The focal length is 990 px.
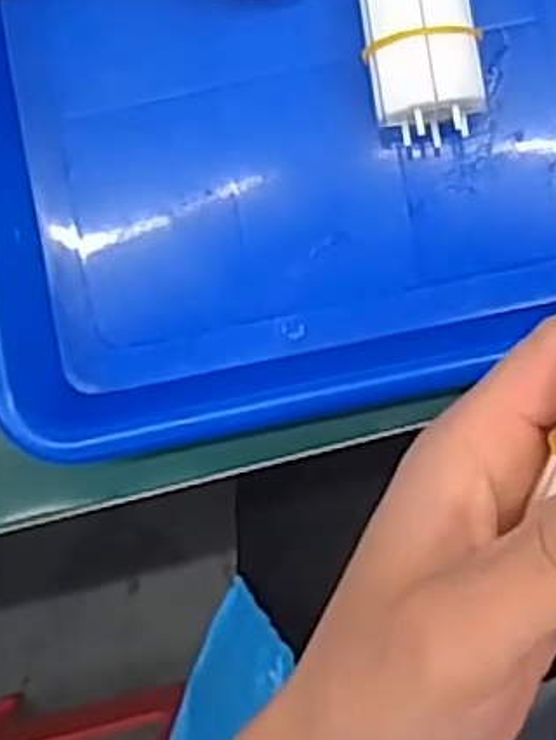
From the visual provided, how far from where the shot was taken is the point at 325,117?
353mm

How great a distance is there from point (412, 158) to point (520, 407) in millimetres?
126

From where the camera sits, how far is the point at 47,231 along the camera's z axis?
0.370 m

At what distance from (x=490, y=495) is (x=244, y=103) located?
7.28 inches

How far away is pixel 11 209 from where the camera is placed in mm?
365

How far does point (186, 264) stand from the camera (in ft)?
1.199

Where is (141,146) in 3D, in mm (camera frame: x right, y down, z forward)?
(-51, -84, 368)

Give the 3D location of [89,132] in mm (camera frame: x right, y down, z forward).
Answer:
(-71, -89, 371)

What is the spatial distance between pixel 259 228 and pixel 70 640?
3.006 feet

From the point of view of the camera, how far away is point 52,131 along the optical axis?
14.63 inches

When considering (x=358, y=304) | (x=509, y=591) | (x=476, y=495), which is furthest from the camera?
(x=358, y=304)

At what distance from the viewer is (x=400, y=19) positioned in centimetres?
31.1

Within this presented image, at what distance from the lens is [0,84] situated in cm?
36.5

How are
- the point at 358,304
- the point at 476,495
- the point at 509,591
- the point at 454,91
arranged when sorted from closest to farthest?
the point at 509,591
the point at 476,495
the point at 454,91
the point at 358,304

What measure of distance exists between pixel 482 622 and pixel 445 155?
18.1cm

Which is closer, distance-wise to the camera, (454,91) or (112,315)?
(454,91)

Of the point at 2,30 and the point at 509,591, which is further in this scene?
the point at 2,30

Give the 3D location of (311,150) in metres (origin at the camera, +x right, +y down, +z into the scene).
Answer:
(0.012, -0.080, 0.354)

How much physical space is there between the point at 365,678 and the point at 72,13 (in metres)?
0.266

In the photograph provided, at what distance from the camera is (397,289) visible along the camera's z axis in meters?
0.356

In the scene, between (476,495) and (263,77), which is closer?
(476,495)

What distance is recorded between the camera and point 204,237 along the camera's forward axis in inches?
14.30

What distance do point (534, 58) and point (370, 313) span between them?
0.111 metres
